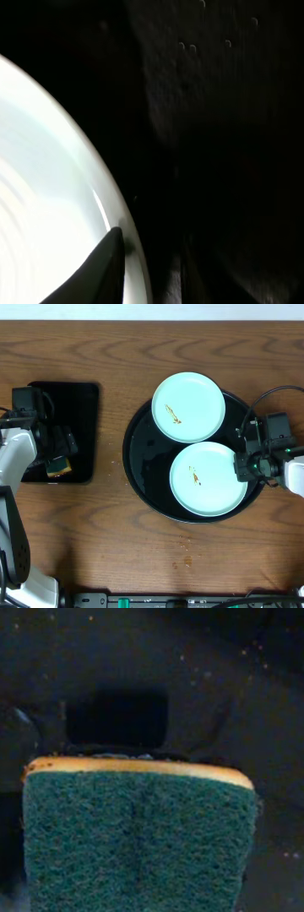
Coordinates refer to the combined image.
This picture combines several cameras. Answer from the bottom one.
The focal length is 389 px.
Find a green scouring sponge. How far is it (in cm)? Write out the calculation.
Position in the image: (138, 899)
Edge pixels: (29, 886), (241, 886)
Span in pixels = 241 − 29 = 212 px
True span ≈ 5.4 cm
Depth = focal length × true span ÷ span in pixels = 389 × 5.4 ÷ 212 = 9.9 cm
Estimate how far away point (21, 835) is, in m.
0.120
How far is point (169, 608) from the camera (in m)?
0.109
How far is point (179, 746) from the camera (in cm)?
11.6
